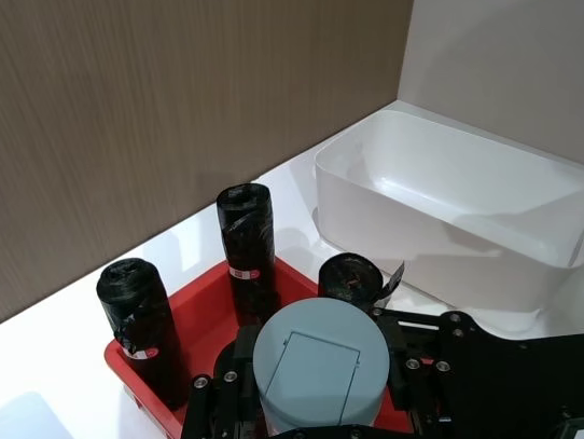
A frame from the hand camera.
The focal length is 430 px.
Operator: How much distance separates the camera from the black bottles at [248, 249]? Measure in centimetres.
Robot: 36.6 centimetres from the camera.
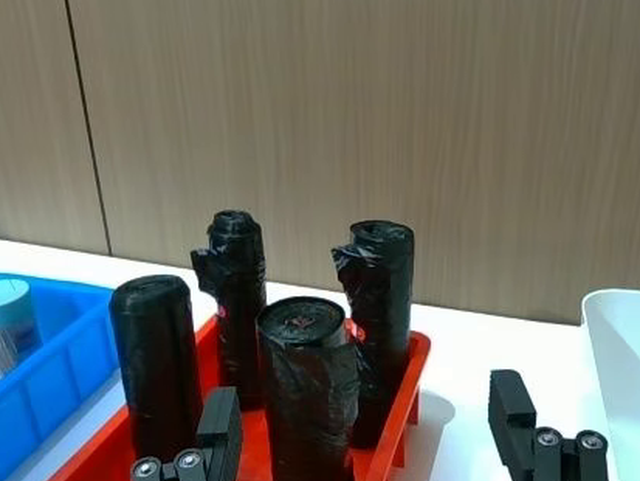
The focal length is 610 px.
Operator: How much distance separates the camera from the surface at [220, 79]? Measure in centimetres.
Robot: 63.3 centimetres from the camera.
